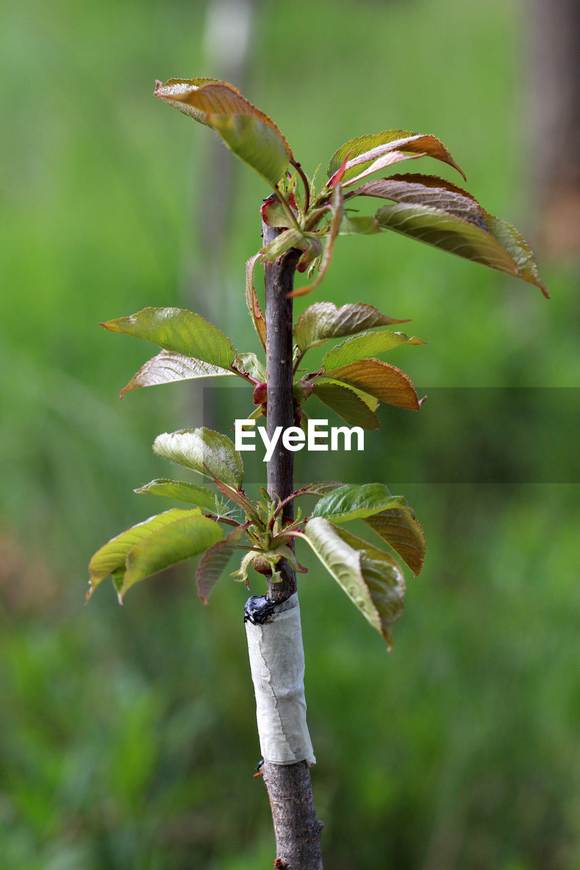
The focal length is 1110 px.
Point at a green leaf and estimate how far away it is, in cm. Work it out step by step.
Location: (459, 210)
Opposite edges: (379, 179), (546, 291)
Apparent size = sqrt((546 - 379)**2 + (291 - 179)**2) = 201 px
True size ~ 7.5 cm
Distance from the camera = focal length * true size / apparent size = 1110 * 7.5 / 201 = 41.4 cm
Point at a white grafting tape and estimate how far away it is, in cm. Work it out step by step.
Location: (281, 686)
Opposite edges: (275, 609), (285, 762)
Apparent size = sqrt((285 - 275)**2 + (762 - 609)**2) = 153 px
True size ~ 6.1 cm
Distance from the camera = focal length * true size / apparent size = 1110 * 6.1 / 153 = 44.3 cm
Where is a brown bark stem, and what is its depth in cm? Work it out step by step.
Location: (279, 484)
Opposite edges: (270, 228), (296, 867)
Apparent size = sqrt((296 - 270)**2 + (867 - 228)**2) = 640 px
True size ~ 25.5 cm
Distance from the camera = focal length * true size / apparent size = 1110 * 25.5 / 640 = 44.2 cm
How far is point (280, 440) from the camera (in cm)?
43.2
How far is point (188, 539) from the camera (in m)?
0.433
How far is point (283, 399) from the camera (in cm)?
43.0
